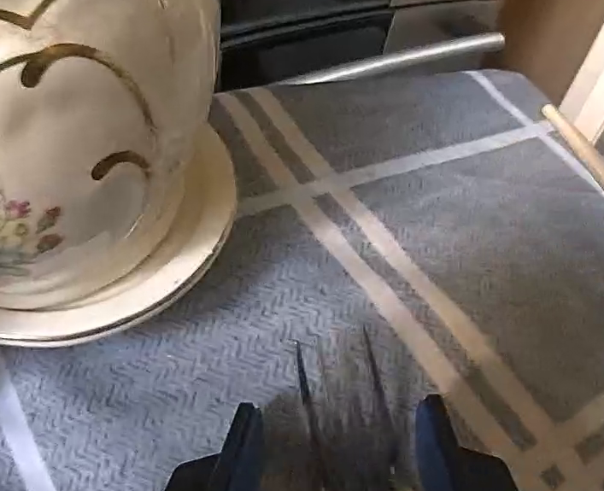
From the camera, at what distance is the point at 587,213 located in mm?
201

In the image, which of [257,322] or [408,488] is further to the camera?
[257,322]

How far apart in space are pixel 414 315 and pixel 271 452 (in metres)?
0.061

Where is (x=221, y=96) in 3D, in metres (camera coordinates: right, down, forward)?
(-0.033, -0.061, 0.207)

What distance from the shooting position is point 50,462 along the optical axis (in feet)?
0.369

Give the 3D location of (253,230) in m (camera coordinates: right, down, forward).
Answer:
(-0.016, -0.005, 0.168)

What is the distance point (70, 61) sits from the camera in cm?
6.8

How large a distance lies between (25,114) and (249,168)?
119mm

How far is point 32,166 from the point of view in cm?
7.5

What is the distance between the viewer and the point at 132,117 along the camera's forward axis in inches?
3.25

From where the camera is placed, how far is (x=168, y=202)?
0.120 m

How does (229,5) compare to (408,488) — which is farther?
(229,5)

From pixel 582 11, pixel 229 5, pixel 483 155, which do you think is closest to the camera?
pixel 483 155

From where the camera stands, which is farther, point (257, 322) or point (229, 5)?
point (229, 5)

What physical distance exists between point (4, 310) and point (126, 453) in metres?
0.046

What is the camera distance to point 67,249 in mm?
96

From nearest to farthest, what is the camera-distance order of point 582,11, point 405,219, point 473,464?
point 473,464, point 405,219, point 582,11

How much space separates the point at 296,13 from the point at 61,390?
37.5 centimetres

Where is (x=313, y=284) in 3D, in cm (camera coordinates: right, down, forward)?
(0.3, 1.2, 15.7)

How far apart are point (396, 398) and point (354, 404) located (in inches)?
0.48

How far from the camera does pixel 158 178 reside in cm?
10.1

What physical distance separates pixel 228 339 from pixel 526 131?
174mm

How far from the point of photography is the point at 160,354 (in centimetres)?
13.7
